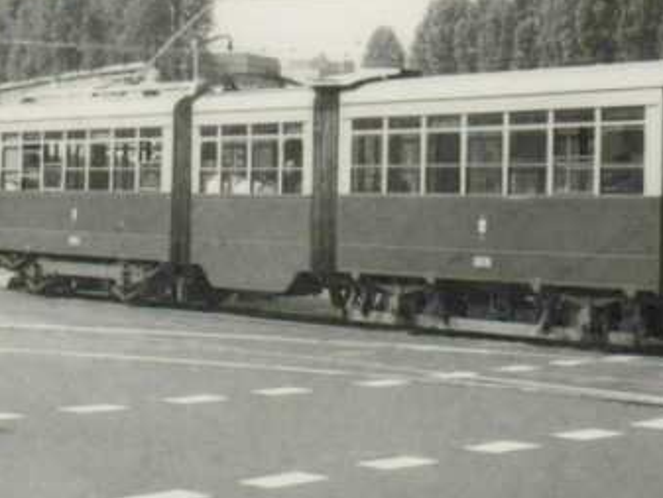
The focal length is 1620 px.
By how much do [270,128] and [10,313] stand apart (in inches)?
178

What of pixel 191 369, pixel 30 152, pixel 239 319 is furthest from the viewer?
pixel 30 152

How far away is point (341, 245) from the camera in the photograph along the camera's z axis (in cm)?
2177

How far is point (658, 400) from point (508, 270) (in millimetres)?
5647

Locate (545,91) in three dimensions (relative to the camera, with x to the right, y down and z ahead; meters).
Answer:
(2.52, -1.85, 18.98)

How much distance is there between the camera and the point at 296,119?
73.6 ft

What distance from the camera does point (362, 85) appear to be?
2163 cm

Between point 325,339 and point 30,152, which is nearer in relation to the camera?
point 325,339

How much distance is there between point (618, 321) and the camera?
18.9m

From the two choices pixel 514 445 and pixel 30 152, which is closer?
pixel 514 445

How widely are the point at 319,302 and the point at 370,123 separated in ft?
21.9

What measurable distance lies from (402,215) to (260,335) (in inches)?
94.5

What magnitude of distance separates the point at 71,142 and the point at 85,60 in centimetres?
5236

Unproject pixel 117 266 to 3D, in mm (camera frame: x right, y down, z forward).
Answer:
(-3409, 280, 25866)

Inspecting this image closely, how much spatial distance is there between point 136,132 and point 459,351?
28.2ft

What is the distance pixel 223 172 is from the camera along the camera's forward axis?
23.9 m

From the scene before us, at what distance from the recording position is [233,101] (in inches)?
928

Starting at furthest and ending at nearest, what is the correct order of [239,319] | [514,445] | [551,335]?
[239,319]
[551,335]
[514,445]

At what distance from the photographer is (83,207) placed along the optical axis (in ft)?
86.4

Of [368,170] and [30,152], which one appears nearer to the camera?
[368,170]

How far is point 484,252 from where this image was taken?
65.0 feet

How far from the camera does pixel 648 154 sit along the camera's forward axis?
59.0 ft

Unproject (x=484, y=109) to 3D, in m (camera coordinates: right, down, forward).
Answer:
(1.87, -1.71, 19.77)
